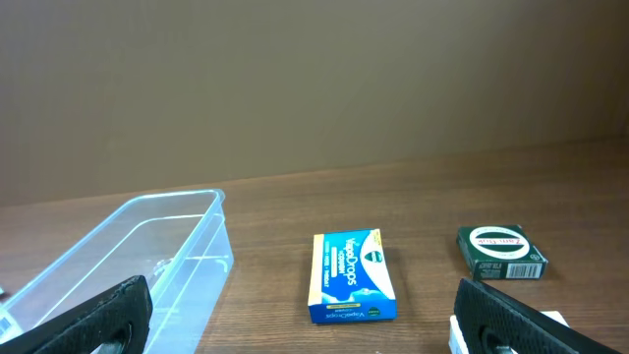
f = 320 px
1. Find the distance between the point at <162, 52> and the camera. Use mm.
558 mm.
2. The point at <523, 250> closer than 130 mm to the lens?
No.
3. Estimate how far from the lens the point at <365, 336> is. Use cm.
29.0 cm.
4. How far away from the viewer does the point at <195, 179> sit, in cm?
67.2 cm.
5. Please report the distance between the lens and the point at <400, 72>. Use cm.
55.6 cm.
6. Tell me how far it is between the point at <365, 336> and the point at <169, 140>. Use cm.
52.5 cm.
